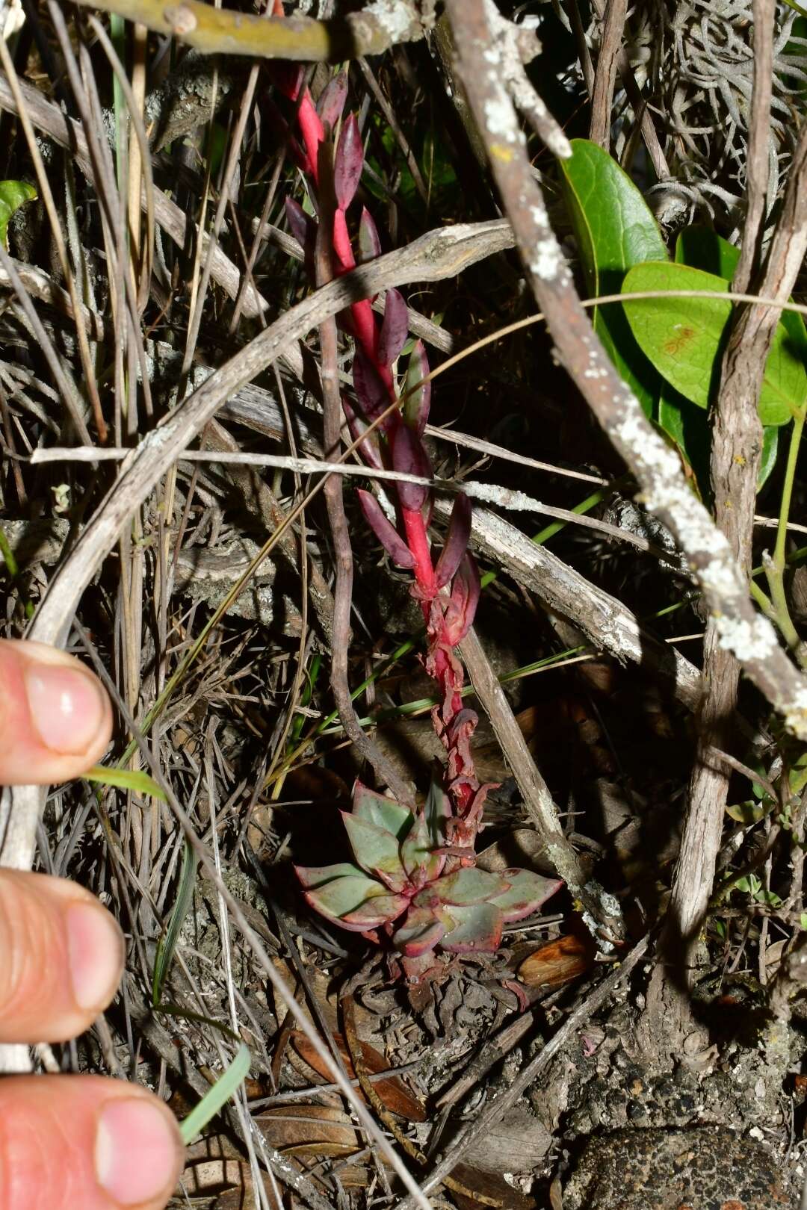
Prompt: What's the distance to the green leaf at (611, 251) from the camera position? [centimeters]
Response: I'd say 16.5 centimeters.

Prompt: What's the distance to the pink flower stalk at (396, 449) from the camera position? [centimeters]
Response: I'd say 16.3 centimeters.

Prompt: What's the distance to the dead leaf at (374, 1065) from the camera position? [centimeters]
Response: I'd say 20.2 centimeters.

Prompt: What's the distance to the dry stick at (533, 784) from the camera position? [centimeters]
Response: I'd say 19.9 centimeters.

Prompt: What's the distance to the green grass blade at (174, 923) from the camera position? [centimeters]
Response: I'd say 18.7 centimeters.

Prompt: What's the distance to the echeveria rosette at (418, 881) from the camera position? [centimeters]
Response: I'd say 18.6 centimeters.

